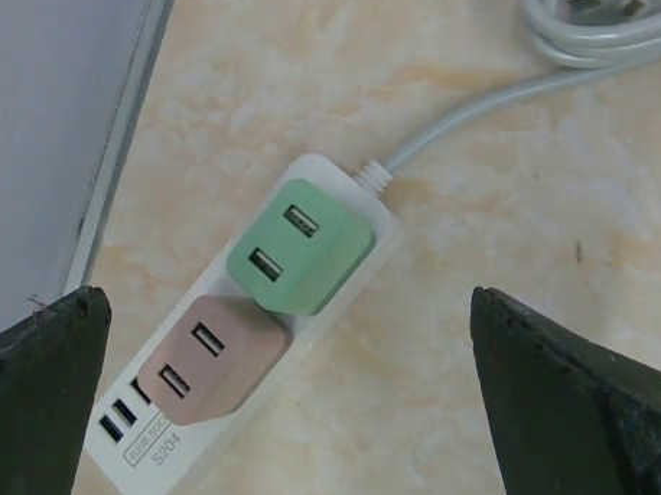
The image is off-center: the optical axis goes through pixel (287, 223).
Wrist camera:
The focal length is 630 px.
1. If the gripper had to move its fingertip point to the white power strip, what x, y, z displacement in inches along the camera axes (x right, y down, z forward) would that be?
(-1.9, 2.9, 3.9)
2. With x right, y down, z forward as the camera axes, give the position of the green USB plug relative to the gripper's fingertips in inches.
(0.1, -0.4, 1.8)
